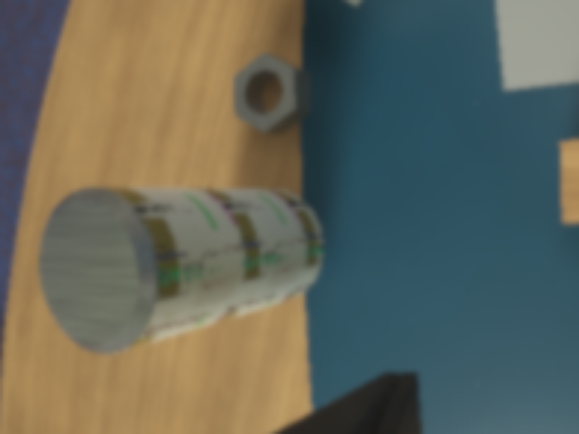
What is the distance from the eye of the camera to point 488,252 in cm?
29.9

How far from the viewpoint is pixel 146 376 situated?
0.387 meters

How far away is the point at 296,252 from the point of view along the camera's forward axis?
11.97 inches

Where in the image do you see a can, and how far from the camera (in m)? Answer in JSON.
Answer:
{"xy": [172, 261], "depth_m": 0.225}

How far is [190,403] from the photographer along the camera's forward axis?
1.228ft

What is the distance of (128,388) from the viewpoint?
1.292 feet

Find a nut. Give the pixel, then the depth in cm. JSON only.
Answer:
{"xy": [255, 87], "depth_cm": 33.9}

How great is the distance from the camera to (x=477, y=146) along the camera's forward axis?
0.983 feet

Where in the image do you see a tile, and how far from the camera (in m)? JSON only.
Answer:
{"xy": [574, 7], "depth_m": 0.276}
